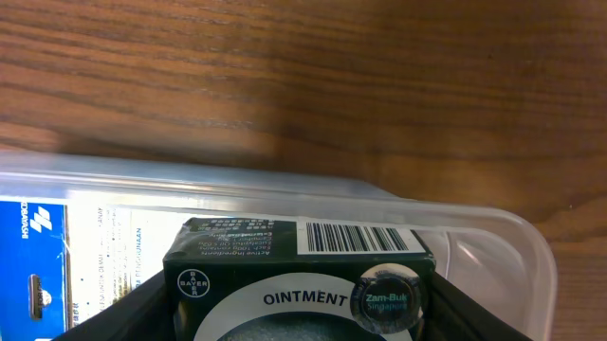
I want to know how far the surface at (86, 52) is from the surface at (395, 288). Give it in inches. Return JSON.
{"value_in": 7}
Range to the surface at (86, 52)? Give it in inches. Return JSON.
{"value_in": 6}
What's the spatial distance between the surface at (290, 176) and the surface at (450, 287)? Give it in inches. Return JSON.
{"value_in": 4}
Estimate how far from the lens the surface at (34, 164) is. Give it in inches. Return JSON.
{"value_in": 6}
